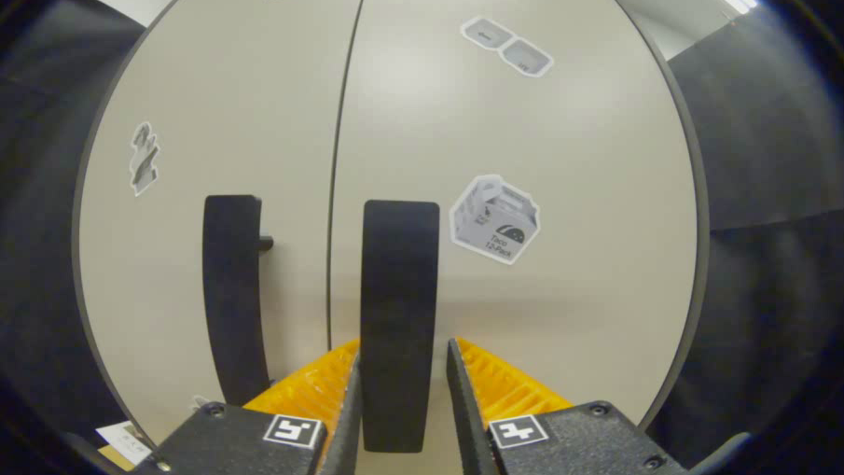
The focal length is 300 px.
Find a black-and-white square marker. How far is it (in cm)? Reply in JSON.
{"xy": [517, 431], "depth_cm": 5.9}
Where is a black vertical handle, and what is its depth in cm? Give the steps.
Position in the image: (400, 223)
Edge pixels: (361, 325), (434, 328)
Span in pixels = sqrt((434 - 361)^2 + (328 - 325)^2) = 73 px
Real span: about 2.9 cm
Depth = focal length * real span / span in pixels = 300 * 2.9 / 73 = 11.9 cm
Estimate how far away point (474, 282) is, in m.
0.15
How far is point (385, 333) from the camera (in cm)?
11.1
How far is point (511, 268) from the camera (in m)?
0.15
